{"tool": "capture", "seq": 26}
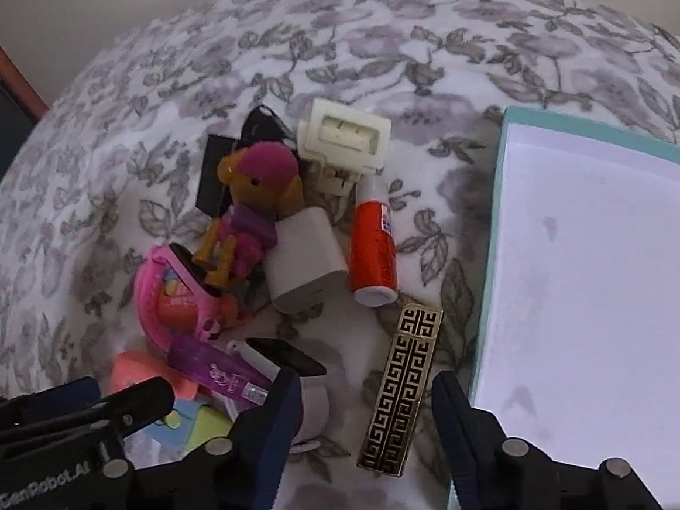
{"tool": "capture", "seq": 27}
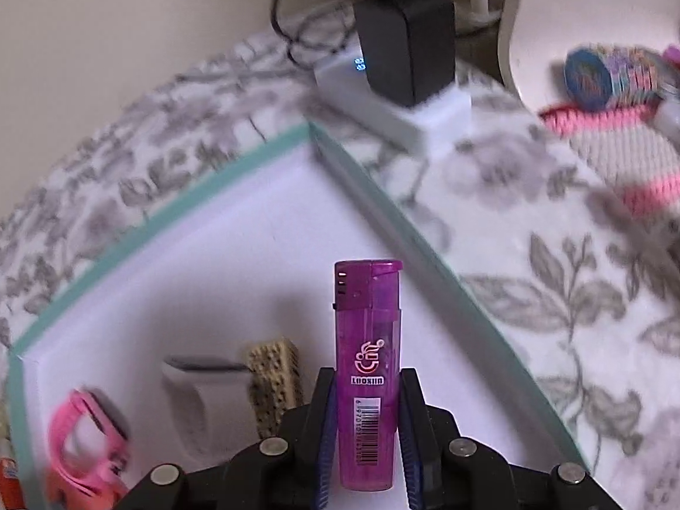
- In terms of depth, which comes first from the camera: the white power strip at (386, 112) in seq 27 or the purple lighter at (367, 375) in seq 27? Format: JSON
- {"result": "purple lighter"}
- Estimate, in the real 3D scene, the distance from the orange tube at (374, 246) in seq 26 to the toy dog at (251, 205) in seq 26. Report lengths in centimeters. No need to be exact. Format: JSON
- {"result_cm": 7}
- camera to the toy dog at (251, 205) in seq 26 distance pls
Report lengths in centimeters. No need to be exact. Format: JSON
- {"result_cm": 17}
